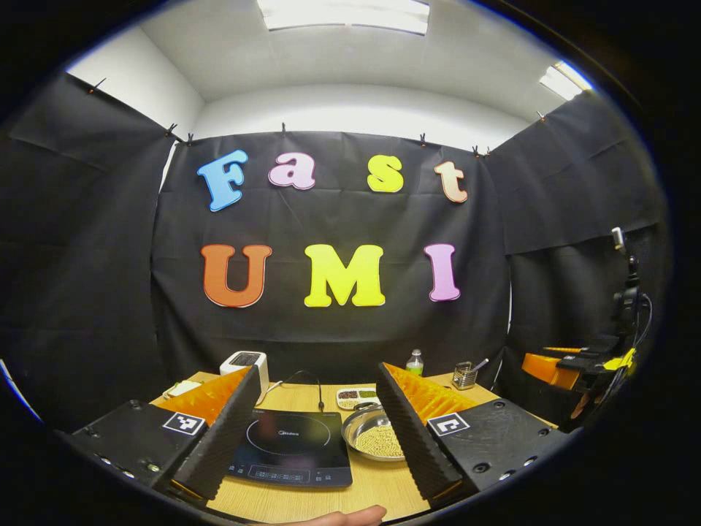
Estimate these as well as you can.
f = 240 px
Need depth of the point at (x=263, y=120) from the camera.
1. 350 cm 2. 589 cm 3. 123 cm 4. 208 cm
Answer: 3.
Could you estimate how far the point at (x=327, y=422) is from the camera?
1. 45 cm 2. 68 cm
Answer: 1.
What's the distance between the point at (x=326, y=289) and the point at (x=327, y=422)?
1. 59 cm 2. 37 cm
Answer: 1.
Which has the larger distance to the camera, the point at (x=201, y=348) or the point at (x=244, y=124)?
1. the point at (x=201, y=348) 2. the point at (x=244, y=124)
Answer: 2.
